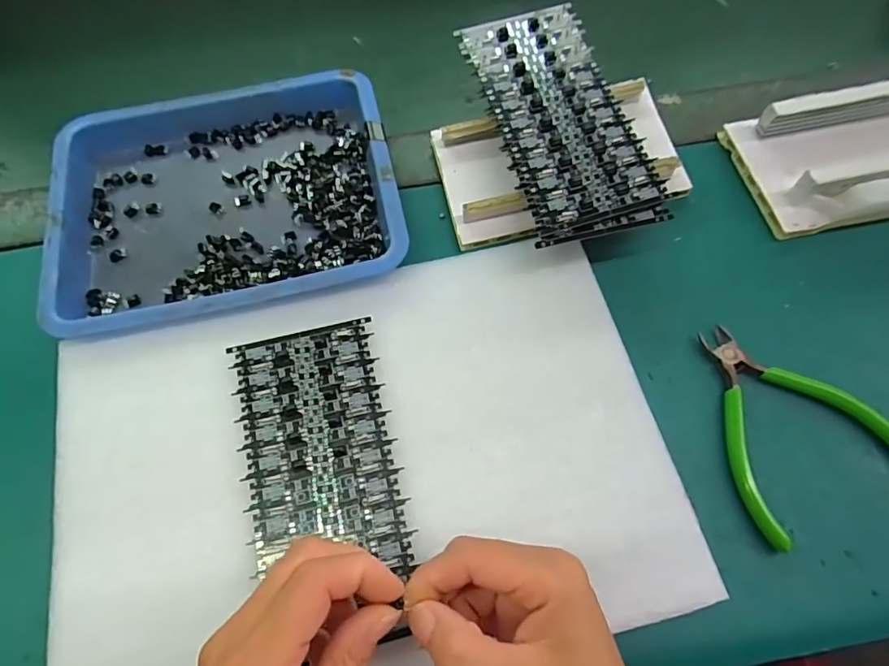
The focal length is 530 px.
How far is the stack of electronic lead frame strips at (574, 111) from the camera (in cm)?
32.8
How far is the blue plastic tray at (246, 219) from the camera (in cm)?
34.3
